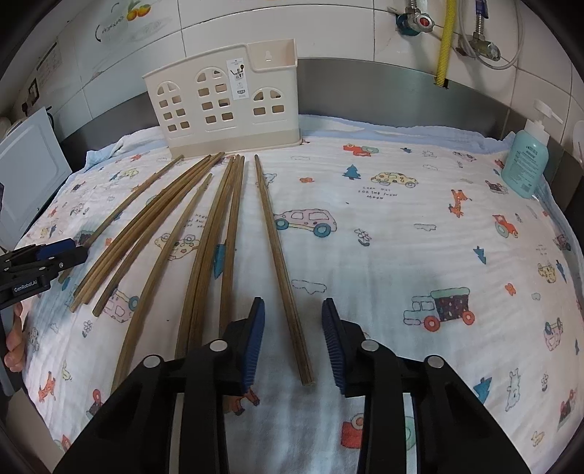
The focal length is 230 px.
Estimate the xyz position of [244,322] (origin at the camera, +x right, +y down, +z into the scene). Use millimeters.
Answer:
(-21, 33, 95)

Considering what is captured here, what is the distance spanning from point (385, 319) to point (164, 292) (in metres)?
0.15

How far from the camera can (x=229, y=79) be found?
7.52 inches

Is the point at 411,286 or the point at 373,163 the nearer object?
the point at 411,286

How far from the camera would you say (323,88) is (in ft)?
0.97

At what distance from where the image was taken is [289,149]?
0.857ft

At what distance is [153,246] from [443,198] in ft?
0.92

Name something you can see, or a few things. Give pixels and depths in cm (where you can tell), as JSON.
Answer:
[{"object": "steel backsplash", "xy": [402, 91], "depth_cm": 27.3}, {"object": "white appliance", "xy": [29, 171]}, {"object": "teal soap bottle", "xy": [526, 160]}]

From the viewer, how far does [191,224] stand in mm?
184

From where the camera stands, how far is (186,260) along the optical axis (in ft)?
0.51

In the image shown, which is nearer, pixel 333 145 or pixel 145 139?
pixel 333 145

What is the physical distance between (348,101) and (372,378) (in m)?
0.38

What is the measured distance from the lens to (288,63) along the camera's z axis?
215 mm

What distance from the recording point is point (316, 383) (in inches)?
3.96

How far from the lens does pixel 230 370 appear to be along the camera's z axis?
6.8 centimetres

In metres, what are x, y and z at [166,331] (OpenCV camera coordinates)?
(-0.080, 0.054, 0.121)

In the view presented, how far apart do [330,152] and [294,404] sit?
0.830 ft

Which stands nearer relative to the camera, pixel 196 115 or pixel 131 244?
pixel 131 244
